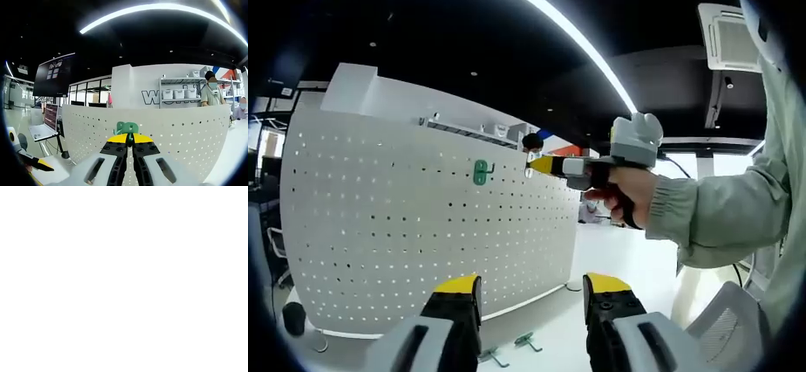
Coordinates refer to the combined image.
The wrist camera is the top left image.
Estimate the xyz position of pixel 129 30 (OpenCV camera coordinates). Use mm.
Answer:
(25, -1605, 1552)

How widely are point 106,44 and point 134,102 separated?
2088 mm

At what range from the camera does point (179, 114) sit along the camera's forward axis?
0.518ft

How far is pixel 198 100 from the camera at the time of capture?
6.236ft

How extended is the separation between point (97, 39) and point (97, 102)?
8.895 ft

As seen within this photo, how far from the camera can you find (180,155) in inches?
5.42

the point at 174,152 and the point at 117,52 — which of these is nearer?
the point at 174,152

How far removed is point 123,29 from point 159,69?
175.8 cm

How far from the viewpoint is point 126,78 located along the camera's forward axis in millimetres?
2734

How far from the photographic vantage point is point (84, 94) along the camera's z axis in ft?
14.26

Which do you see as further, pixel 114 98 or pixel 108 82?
pixel 108 82

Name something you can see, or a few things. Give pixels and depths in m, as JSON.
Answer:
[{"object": "white perforated pegboard", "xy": [186, 132], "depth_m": 0.145}, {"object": "small green plastic hook", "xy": [126, 128], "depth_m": 0.124}]

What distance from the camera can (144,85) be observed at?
2705 mm

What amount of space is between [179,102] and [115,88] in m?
2.15

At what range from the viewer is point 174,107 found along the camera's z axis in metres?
2.19

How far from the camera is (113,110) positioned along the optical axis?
0.21m

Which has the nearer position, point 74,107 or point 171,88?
point 74,107

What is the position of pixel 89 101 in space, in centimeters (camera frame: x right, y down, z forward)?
(-212.9, 35.7, 413.6)
